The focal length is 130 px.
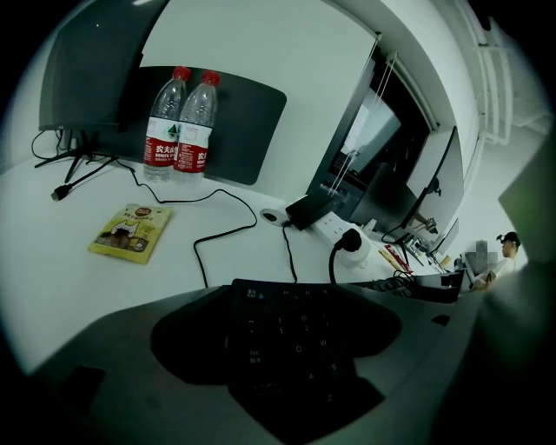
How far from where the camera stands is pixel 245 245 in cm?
16.8

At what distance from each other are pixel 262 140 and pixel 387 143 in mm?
1091

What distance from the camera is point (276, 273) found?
0.491 ft

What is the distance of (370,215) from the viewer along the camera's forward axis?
1.474 feet

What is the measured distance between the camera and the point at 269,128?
256mm

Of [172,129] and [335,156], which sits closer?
[172,129]

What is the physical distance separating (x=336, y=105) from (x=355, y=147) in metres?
0.499

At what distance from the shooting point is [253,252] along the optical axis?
164 mm

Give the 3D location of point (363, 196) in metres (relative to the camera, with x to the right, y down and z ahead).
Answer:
(0.283, -0.086, 0.396)

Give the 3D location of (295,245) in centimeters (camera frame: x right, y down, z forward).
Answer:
(2.6, 3.8, 21.0)

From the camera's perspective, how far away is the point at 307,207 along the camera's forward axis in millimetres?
248

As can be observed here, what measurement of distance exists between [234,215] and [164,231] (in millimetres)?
107

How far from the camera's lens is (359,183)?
2.529 ft

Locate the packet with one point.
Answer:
[131,233]

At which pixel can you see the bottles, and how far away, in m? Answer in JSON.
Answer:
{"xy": [174, 126], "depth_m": 0.160}

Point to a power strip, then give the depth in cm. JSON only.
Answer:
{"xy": [334, 229], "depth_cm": 23.9}

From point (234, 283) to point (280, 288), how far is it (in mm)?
37

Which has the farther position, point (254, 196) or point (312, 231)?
point (254, 196)

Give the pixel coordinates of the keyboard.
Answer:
(295,348)

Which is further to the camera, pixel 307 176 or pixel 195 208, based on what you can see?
pixel 307 176

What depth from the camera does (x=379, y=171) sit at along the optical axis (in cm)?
35.1
